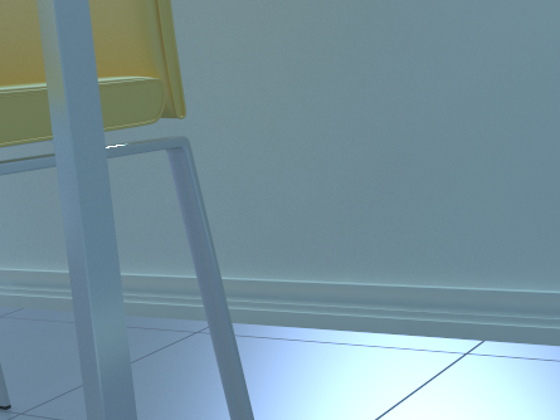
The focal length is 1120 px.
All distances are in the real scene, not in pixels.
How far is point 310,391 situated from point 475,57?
0.44m

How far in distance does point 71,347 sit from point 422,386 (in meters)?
0.52

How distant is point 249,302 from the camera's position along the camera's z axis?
1.57 m

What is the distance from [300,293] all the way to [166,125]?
313mm

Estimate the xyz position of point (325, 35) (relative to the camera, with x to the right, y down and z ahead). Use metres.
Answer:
(0.06, -0.23, 1.45)

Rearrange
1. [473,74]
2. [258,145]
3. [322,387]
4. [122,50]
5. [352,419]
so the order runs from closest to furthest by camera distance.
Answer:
[122,50]
[352,419]
[322,387]
[473,74]
[258,145]

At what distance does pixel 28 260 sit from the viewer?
5.90 ft

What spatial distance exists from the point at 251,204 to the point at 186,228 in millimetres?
531

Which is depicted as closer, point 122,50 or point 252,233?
point 122,50

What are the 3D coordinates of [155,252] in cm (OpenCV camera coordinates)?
(-19, 6, 166)

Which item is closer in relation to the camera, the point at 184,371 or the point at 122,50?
the point at 122,50

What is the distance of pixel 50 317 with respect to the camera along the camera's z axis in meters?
1.72

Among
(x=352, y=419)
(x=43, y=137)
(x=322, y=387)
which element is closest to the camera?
(x=43, y=137)

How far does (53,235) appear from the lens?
1760 millimetres

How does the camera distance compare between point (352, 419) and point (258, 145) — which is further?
point (258, 145)

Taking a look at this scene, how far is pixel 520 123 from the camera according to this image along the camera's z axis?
1.34 meters

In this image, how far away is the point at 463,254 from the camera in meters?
1.41

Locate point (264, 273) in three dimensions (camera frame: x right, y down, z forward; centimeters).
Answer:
(-2, 9, 156)

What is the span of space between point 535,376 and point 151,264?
2.07 feet

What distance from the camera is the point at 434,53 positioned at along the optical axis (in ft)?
4.53

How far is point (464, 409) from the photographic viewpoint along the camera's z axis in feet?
3.82

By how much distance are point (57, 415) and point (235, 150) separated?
1.57ft

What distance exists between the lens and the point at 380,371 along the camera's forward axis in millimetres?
1312
